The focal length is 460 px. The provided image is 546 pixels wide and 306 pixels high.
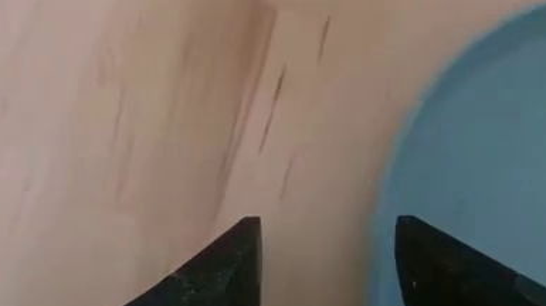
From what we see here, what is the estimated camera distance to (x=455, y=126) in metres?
0.138

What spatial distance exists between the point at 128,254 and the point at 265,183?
0.137 feet

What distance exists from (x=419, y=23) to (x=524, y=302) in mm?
111

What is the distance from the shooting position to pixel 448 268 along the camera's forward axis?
7.7 centimetres

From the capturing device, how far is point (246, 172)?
13.3cm

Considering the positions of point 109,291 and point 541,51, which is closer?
point 109,291

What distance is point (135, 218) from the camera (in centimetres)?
12.6

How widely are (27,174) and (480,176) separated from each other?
13.0 cm

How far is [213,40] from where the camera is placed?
0.472 ft

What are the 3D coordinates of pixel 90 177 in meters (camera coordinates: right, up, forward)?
(-0.050, -0.007, 0.128)

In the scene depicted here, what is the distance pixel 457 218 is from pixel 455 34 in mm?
64

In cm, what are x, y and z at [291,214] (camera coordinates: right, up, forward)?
(0.5, -1.8, 13.0)

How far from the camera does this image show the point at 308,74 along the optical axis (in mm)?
143

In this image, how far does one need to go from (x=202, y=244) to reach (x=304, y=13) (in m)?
0.080

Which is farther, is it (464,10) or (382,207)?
(464,10)

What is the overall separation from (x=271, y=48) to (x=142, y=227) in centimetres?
6.6

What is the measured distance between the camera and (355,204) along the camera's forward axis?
0.132 meters

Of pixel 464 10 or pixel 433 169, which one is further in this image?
pixel 464 10

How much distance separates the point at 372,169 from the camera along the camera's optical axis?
5.36 inches

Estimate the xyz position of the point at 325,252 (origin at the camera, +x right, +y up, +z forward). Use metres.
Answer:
(0.015, -0.028, 0.128)

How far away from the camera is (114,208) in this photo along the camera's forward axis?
0.127 meters
